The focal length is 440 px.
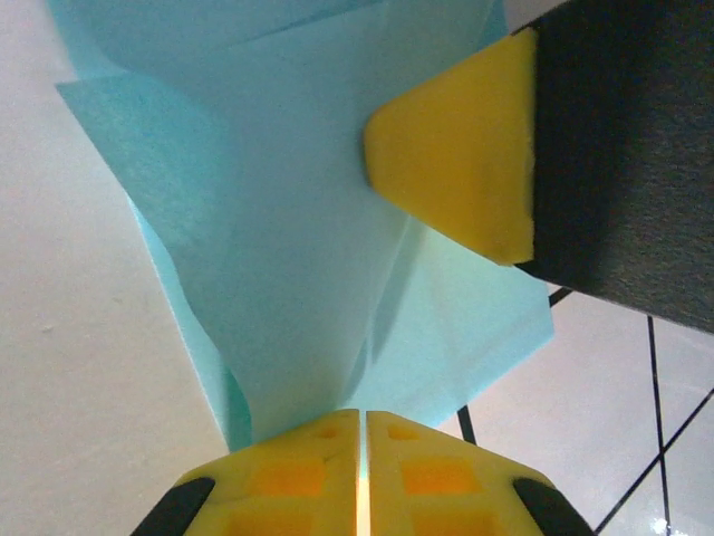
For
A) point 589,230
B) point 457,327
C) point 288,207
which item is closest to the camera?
point 589,230

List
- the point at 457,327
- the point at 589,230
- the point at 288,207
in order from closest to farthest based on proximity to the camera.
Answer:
the point at 589,230 < the point at 288,207 < the point at 457,327

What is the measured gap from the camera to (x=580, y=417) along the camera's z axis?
15.1 cm

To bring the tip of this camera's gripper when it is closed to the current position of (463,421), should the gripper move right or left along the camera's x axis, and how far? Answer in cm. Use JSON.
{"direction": "right", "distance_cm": 2.8}

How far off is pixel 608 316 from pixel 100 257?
0.15 meters

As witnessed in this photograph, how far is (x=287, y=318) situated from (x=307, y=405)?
0.063 feet

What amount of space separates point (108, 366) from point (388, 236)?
58mm

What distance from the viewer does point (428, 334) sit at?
0.11 metres

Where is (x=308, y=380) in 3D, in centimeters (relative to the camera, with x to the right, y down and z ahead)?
(-0.9, 2.2, 8.9)

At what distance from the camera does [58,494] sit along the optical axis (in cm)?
7.0

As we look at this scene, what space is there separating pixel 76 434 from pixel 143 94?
5.6cm

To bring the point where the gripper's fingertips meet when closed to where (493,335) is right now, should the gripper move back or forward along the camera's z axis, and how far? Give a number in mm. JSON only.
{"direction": "forward", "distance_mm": 28}

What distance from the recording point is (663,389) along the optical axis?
18.4 centimetres

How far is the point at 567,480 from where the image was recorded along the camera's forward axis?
0.495ft

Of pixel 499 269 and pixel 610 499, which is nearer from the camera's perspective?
pixel 499 269

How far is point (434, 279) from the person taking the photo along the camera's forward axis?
10.7 centimetres

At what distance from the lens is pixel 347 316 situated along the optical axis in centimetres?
9.2

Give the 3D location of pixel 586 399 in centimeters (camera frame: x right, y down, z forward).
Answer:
(8.0, 4.5, 15.2)

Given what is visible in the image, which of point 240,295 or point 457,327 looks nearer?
point 240,295

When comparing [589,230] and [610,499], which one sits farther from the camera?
[610,499]

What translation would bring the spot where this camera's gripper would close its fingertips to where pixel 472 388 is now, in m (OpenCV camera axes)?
(0.030, -0.002, 0.025)

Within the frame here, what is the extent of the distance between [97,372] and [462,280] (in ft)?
0.27

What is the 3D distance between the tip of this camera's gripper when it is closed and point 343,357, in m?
0.02

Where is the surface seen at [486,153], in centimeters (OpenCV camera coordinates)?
(2.0, -1.7, 6.6)

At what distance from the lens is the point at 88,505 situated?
0.07 m

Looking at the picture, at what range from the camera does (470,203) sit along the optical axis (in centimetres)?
7.1
